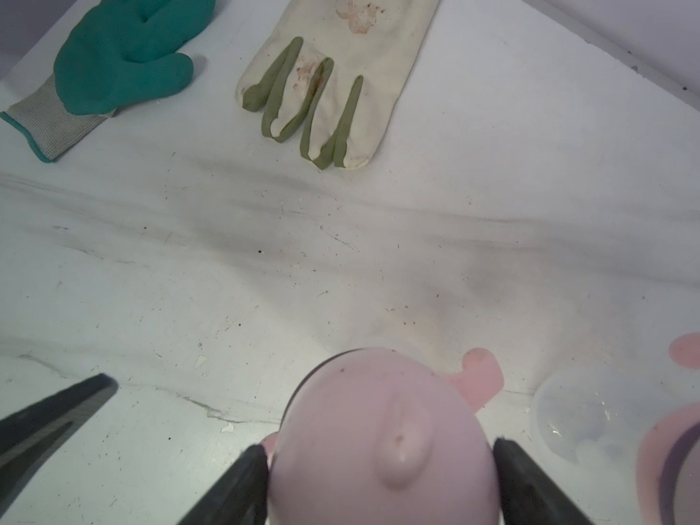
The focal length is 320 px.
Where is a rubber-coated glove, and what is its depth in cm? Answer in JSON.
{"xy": [119, 66], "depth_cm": 29.2}
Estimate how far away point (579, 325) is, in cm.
25.0
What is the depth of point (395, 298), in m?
0.262
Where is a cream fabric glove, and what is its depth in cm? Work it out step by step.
Location: (325, 76)
Opposite edges: (269, 37), (400, 93)
Size in pixels = sqrt((400 - 269)^2 + (93 - 37)^2) = 142 px
Physical size ≈ 13.5 cm
Depth = focal length * physical size / size in pixels = 320 * 13.5 / 142 = 30.4 cm
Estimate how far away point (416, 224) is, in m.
0.271
